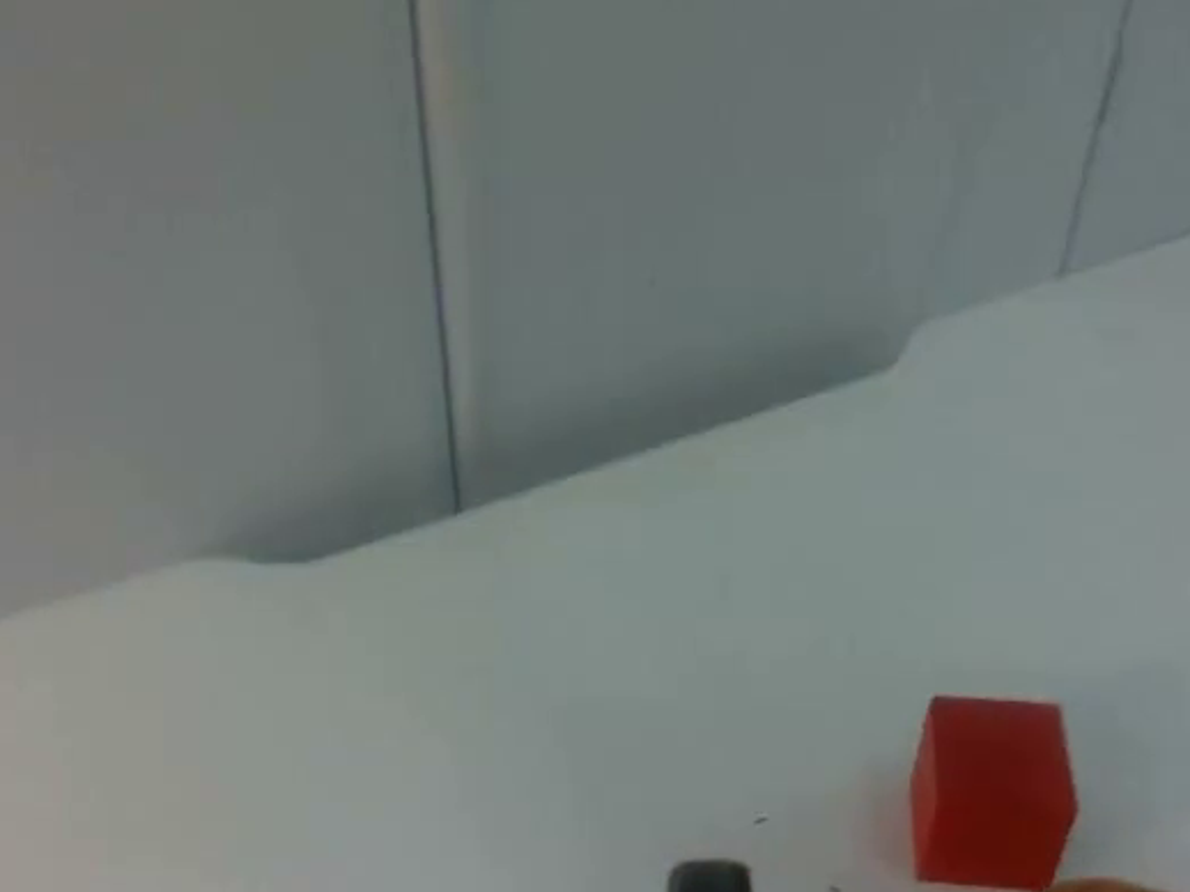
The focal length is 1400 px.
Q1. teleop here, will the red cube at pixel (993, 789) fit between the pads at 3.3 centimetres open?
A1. Nope

